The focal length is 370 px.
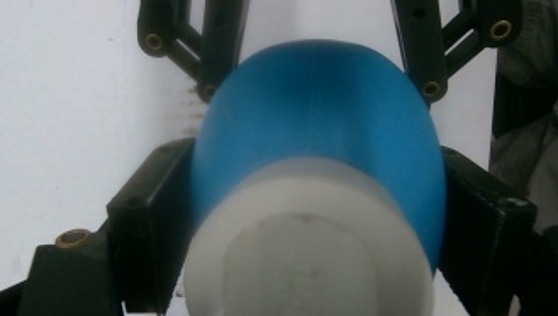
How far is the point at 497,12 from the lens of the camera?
0.093m

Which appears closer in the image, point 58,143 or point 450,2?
point 450,2

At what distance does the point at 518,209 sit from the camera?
0.070 metres

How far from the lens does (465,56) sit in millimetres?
107

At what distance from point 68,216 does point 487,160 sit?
1.189ft

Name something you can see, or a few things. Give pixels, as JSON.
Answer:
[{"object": "blue shoulder", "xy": [312, 119]}, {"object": "white cap", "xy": [306, 281]}]

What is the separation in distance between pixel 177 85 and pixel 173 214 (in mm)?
243

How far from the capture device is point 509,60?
0.456m

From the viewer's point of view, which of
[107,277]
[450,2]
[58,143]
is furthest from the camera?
[58,143]

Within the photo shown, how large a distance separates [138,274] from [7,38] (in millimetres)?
336

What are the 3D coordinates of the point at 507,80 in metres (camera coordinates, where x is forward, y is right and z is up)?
(0.488, 0.299, 0.101)

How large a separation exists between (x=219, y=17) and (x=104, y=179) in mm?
262

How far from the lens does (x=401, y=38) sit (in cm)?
10.0

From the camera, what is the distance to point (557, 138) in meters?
0.428

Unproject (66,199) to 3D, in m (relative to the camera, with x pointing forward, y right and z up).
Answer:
(0.321, -0.189, -0.037)

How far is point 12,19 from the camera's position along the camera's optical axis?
0.999 feet

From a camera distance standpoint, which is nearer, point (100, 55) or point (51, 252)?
point (51, 252)

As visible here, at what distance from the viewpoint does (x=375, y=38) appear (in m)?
0.294
